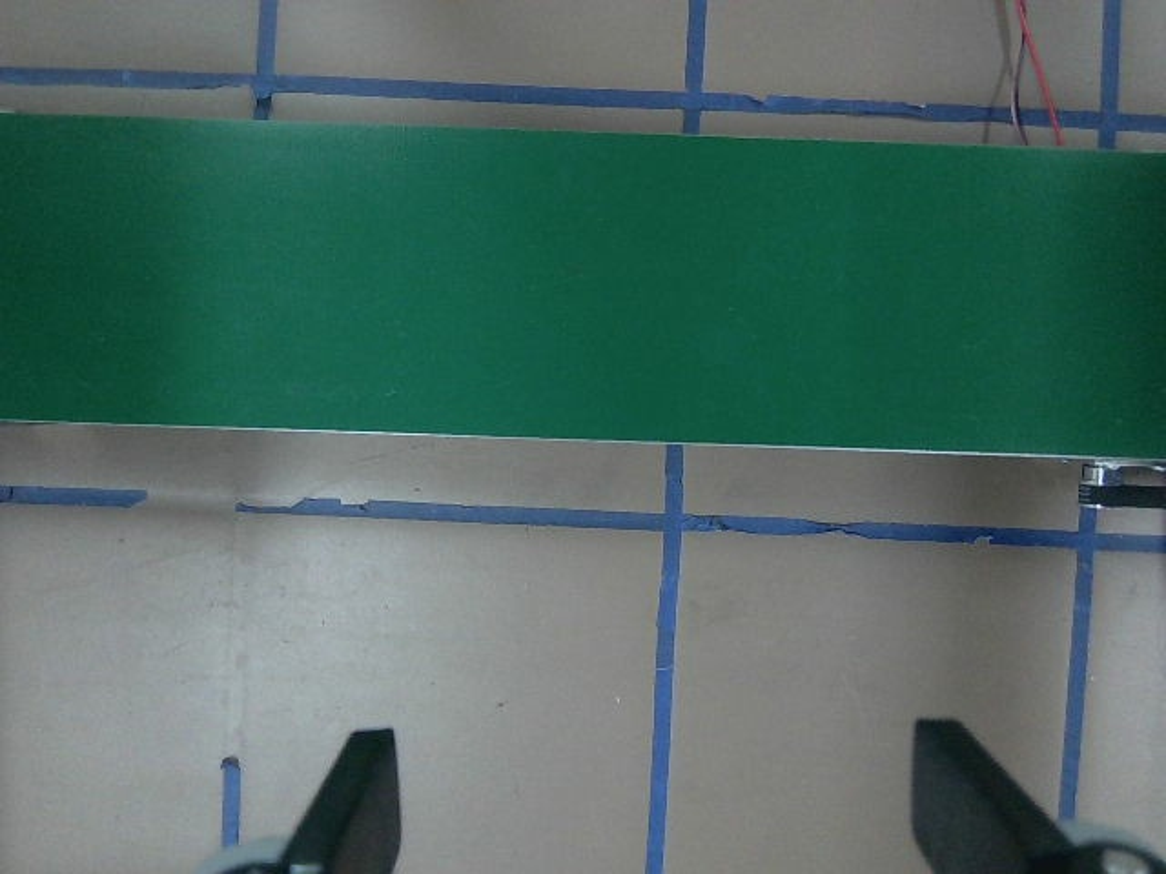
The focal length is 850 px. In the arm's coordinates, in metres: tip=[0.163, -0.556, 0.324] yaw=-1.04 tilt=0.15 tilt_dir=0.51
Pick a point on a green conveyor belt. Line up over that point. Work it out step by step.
Green conveyor belt: pixel (237, 274)
Where the gripper would land: (609, 559)
Gap right in the image ≈ -0.179 m
Gap up in the image ≈ 0.151 m
Image right, in the arm's axes = (cos(yaw), sin(yaw)) = (cos(-1.04), sin(-1.04)) = (0.506, -0.862)
Image up, in the arm's axes = (-sin(yaw), cos(yaw)) = (0.862, 0.506)
Move = gap right · image right + gap up · image up = -0.179 · (0.506, -0.862) + 0.151 · (0.862, 0.506) = (0.040, 0.231) m
Target = tip + move = (0.163, -0.556) + (0.040, 0.231) = (0.203, -0.325) m
Length of the move = √(0.040² + 0.231²) = 0.234 m
Lined up before the move (within 0.02 m)? 0.234 ≥ 0.02, so no
